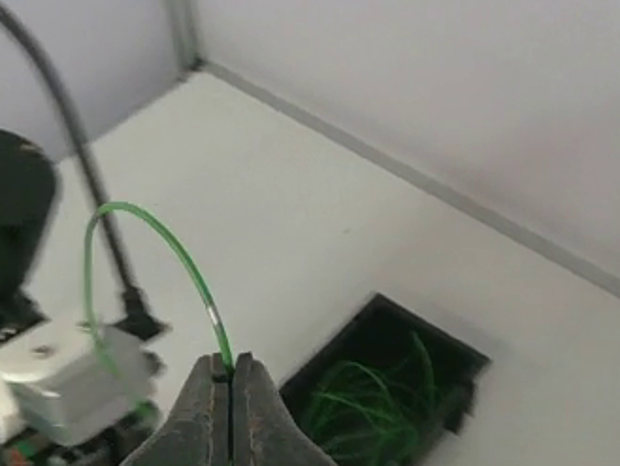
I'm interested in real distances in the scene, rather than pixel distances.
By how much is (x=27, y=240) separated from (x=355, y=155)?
2.231ft

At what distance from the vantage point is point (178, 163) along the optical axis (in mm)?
995

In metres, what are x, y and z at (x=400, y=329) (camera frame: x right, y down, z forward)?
(0.078, 0.086, 0.724)

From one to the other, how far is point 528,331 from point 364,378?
0.183 meters

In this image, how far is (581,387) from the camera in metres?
0.747

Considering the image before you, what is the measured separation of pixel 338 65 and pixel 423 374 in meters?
0.419

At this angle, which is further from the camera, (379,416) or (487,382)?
(487,382)

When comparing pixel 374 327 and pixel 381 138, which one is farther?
pixel 381 138

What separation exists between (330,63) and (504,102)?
233 millimetres

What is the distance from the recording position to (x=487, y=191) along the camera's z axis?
912 millimetres

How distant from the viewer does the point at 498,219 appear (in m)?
0.896

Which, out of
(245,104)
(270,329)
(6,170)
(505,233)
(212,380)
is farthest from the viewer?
(245,104)

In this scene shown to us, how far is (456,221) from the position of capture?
2.960 ft

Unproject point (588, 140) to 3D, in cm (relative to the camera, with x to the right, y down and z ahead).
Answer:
(25.8, -8.5, 78.7)

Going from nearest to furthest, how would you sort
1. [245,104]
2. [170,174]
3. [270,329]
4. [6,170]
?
1. [6,170]
2. [270,329]
3. [170,174]
4. [245,104]

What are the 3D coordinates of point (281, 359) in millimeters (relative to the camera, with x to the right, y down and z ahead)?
(-29, 123, 783)

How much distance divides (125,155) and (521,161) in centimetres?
47.1

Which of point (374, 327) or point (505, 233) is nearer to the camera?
point (374, 327)

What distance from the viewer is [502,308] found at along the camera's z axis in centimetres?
81.6

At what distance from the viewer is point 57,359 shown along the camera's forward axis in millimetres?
288

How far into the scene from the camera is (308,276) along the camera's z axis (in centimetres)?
85.7

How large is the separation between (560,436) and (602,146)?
26.9cm

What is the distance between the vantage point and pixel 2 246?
1.062 feet
